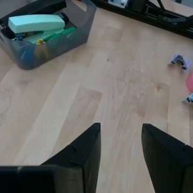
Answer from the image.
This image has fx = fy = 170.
- sideways and vertical correction to aim the gripper at the pale green stapler at [36, 22]? Roughly is fine.
- 15 cm left; 8 cm up
- Robot, how far forward along the tool axis is the pale green stapler at [36, 22] from your fingertips? Roughly is fine.
- 27 cm
